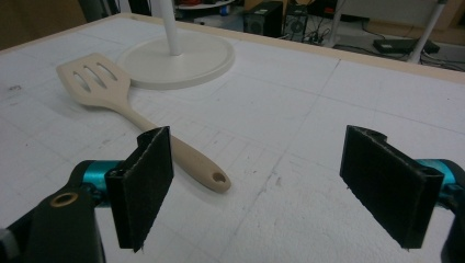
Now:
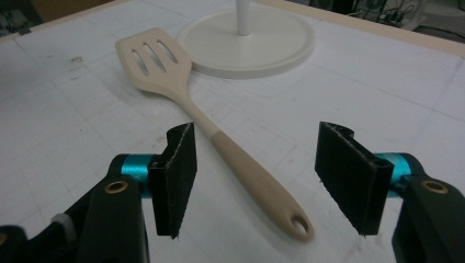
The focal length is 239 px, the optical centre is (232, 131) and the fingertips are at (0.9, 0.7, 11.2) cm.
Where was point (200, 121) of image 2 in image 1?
[141, 124]
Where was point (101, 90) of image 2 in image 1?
[44, 110]
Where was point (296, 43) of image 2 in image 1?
[219, 58]
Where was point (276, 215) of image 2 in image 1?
[202, 176]
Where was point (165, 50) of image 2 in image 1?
[104, 71]
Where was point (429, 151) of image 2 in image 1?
[315, 122]
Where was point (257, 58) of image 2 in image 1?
[187, 72]
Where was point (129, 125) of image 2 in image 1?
[76, 135]
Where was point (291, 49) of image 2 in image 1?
[215, 63]
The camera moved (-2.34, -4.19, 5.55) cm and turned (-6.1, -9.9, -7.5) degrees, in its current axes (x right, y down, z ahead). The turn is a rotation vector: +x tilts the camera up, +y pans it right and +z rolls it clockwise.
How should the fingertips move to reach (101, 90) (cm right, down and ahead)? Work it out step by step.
Same point in image 1: (44, 110)
Lens distortion: small
Without the rotation = (44, 110) rotated by (6.1, 9.9, 7.5) degrees = (106, 68)
Parallax in y = 68 - 90 = -22 px
Pixels from centre = 68 - 131 = -63 px
Depth = (focal length * move down - pixels from centre * move ahead) / parallax = (239 * (-4.19) - (-63) * 5.55) / (-22) = (-1001.41 - (-349.65)) / (-22) = -651.76 / (-22) = 29.6 cm
Right of the camera = (x - centre x) * depth / focal length = (101 - 232) * 29.6 / 239 = -16.2 cm
Down from the camera = (y - centre y) * depth / focal length = (90 - 131) * 29.6 / 239 = -5.1 cm
Offset = (right, down, depth) - fingertips = (-16.2, -5.1, 29.6) - (0.9, 0.7, 11.2) = (-17.1, -5.8, 18.4) cm
If I closed now, would that point be between the fingertips? no
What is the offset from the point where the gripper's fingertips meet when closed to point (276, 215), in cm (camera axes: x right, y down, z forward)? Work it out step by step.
Same point in image 1: (202, 176)
Lens distortion: small
Without the rotation = (202, 176) rotated by (6.1, 9.9, 7.5) degrees = (240, 148)
Parallax in y = 148 - 215 = -67 px
Pixels from centre = 148 - 131 = 17 px
Depth = (focal length * move down - pixels from centre * move ahead) / parallax = (239 * (-4.19) - 17 * 5.55) / (-67) = (-1001.41 - 94.35) / (-67) = -1095.76 / (-67) = 16.4 cm
Right of the camera = (x - centre x) * depth / focal length = (276 - 232) * 16.4 / 239 = 3.0 cm
Down from the camera = (y - centre y) * depth / focal length = (215 - 131) * 16.4 / 239 = 5.8 cm
Offset = (right, down, depth) - fingertips = (3.0, 5.8, 16.4) - (0.9, 0.7, 11.2) = (2.1, 5.1, 5.2) cm
If I closed now, would that point be between the fingertips? no
